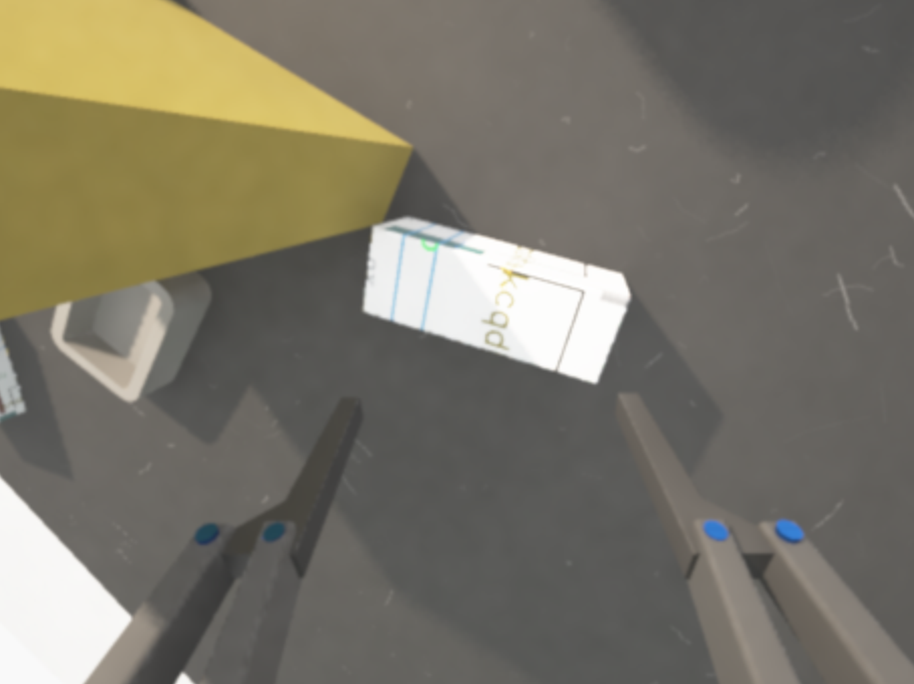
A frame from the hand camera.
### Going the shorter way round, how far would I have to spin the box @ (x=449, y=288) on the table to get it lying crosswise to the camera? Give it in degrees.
12°

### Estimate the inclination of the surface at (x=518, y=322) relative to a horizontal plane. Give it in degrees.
0°

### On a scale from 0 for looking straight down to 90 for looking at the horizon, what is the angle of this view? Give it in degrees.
27°

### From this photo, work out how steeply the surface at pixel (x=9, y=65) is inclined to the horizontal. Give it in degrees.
90°

